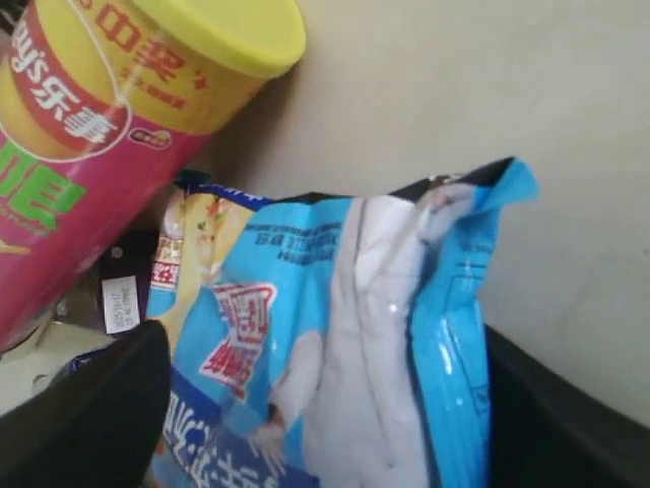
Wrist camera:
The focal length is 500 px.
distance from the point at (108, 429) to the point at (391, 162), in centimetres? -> approx. 8.3 cm
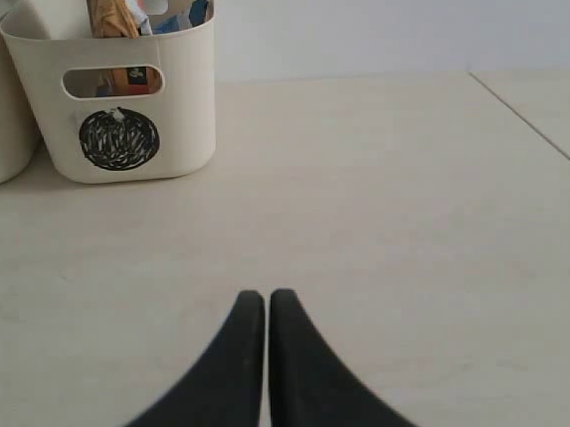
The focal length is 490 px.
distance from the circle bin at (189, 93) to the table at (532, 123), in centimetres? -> approx. 39.4 cm
